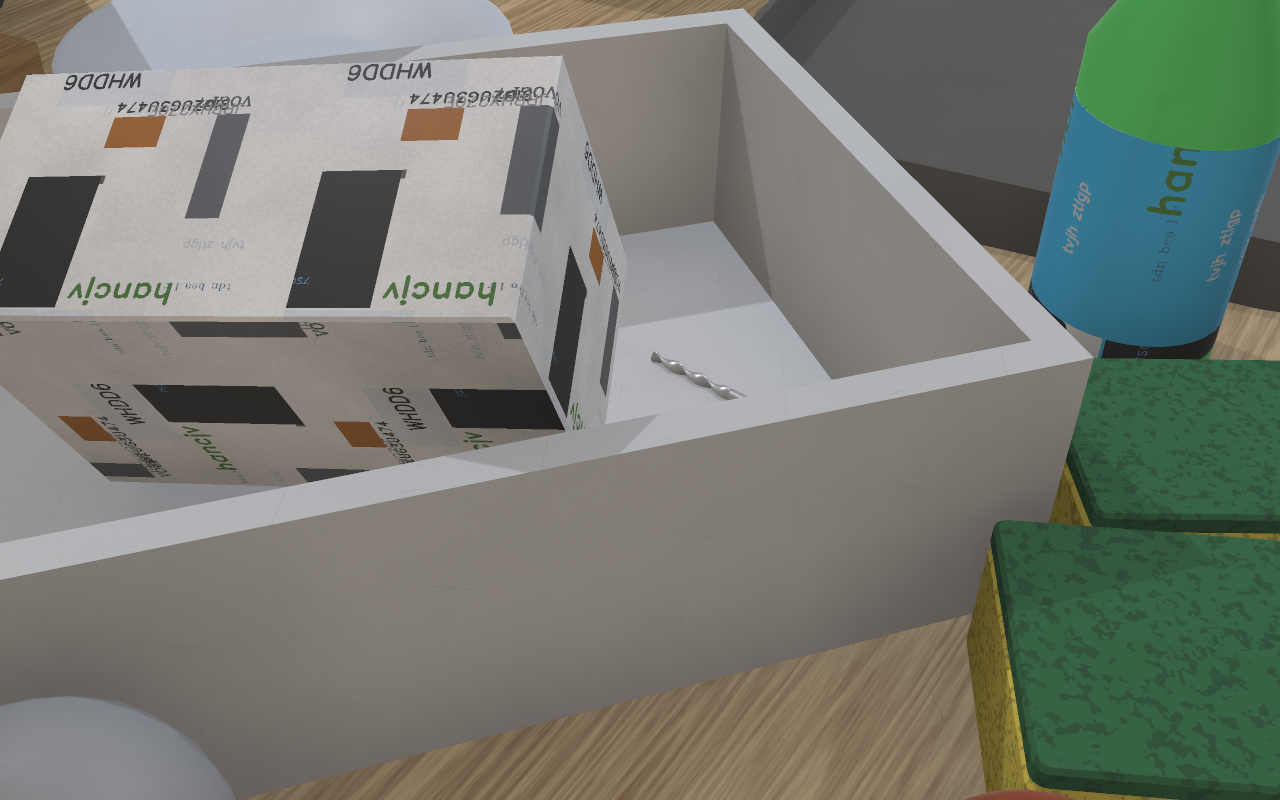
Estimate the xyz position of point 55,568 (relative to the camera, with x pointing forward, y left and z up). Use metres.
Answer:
(0.249, 0.103, -0.030)

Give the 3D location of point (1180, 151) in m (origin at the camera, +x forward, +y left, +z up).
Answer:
(0.365, -0.140, 0.064)

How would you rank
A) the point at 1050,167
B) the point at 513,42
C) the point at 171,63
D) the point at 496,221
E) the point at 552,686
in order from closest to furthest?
the point at 496,221
the point at 552,686
the point at 513,42
the point at 1050,167
the point at 171,63

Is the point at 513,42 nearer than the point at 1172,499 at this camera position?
No

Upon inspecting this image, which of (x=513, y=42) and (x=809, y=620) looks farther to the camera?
(x=513, y=42)

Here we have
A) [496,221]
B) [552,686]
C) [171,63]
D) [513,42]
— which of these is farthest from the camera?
[171,63]

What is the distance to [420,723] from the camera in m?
0.306

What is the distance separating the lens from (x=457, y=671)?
0.983ft

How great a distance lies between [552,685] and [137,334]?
0.116 m

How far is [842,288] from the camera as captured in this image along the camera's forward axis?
0.401 metres

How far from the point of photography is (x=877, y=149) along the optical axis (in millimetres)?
382

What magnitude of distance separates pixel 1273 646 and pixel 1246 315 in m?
0.197

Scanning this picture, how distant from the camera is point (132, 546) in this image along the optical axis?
0.254 metres

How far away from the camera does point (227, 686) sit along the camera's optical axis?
0.280m

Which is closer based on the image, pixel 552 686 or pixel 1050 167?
pixel 552 686

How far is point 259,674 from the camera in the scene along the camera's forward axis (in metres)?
0.281

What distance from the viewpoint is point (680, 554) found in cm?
30.1

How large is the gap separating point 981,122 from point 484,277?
1.098 feet

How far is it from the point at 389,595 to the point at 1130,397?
19.9 cm

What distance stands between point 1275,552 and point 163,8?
0.481m

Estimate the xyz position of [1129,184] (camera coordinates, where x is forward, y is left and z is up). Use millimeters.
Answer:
(376, -130, 57)

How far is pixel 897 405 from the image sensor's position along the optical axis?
0.972 feet

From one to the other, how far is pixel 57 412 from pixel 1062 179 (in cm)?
27.2
